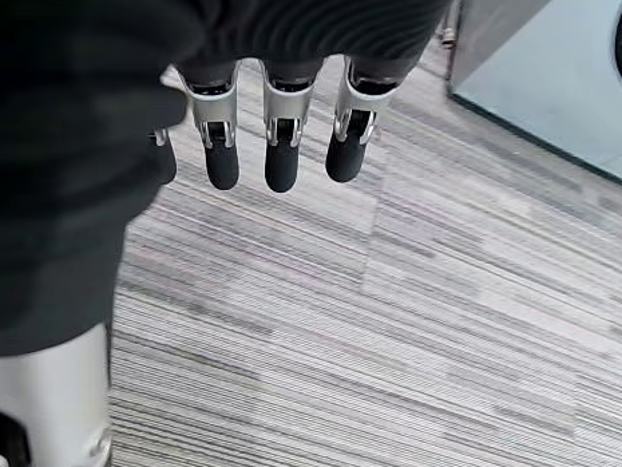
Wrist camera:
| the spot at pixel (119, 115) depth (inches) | 2.1 |
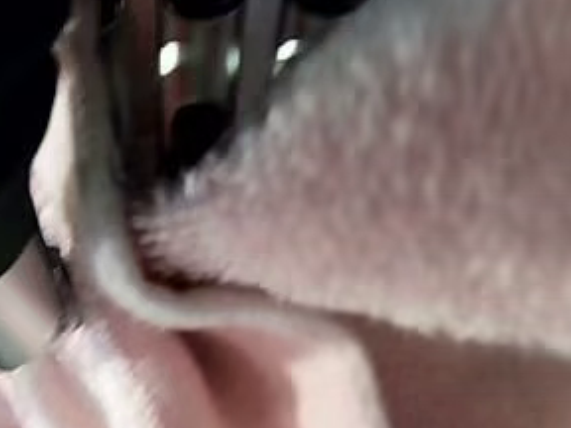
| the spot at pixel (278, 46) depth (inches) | 4.6 |
